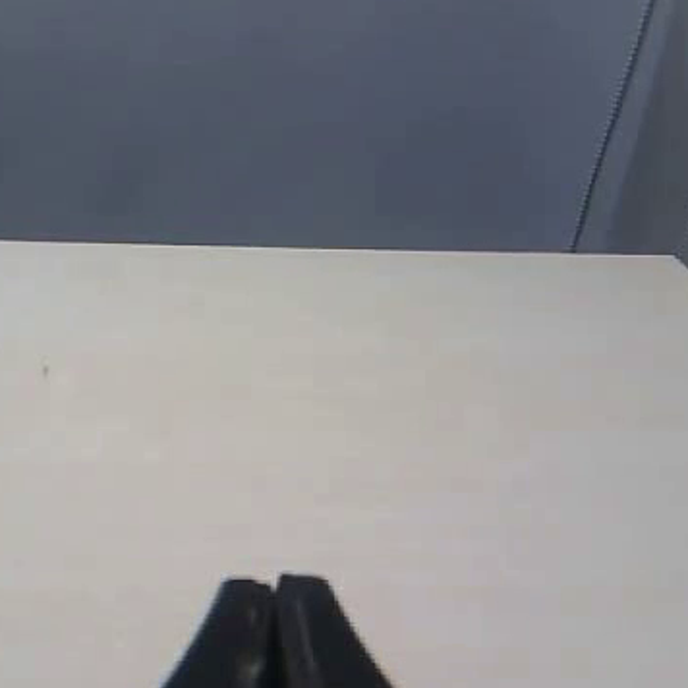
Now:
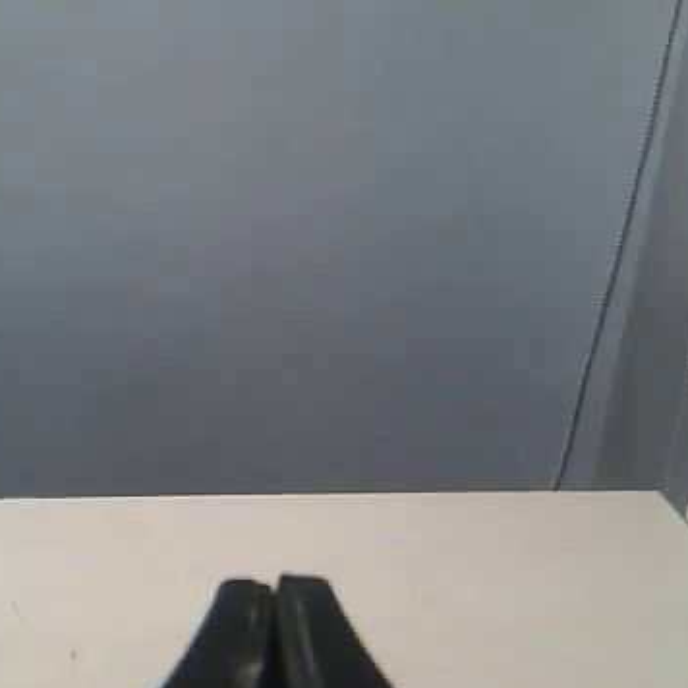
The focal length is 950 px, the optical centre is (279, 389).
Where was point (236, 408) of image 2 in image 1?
[227, 189]
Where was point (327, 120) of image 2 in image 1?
out of view
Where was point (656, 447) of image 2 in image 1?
[668, 245]
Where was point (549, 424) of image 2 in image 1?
[558, 220]
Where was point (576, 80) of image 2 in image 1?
out of view
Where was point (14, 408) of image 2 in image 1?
out of view
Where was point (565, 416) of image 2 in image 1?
[575, 212]
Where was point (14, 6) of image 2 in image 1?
out of view
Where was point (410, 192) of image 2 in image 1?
out of view
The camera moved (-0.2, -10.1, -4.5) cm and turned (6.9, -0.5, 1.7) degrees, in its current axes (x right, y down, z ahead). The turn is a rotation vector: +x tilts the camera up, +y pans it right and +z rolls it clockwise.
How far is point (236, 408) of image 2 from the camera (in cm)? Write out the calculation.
Same point in image 1: (227, 189)
Lens distortion: small
With the camera's turn undone = (227, 189) rotated by (-6.9, 0.5, -1.7) degrees = (232, 308)
Disparity in y = 308 - 408 = -100 px
Pixels from centre = 308 - 389 = -81 px
Depth = (focal length * move down - pixels from centre * move ahead) / disparity = (950 * (-10.1) - (-81) * (-4.5)) / (-100) = (-9595 - 364.5) / (-100) = -9959.5 / (-100) = 99.6 cm
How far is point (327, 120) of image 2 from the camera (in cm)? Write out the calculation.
Same point in image 1: out of view, so can't triangulate
Estimated depth ≈ 87.4 cm
